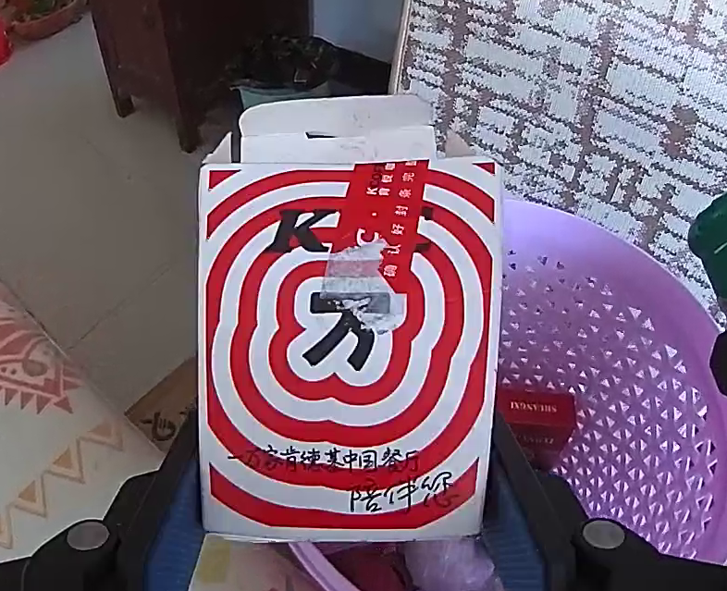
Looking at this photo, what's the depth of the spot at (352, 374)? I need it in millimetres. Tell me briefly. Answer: Its depth is about 101mm.
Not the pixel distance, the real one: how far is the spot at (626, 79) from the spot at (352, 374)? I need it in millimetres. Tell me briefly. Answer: Roughly 387mm in a straight line.
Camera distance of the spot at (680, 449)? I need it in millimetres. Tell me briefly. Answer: It's roughly 248mm from the lens.
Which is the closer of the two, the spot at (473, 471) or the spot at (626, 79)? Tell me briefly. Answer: The spot at (473, 471) is closest.
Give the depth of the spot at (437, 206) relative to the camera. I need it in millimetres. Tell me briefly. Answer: The camera is 113mm from the spot at (437, 206).
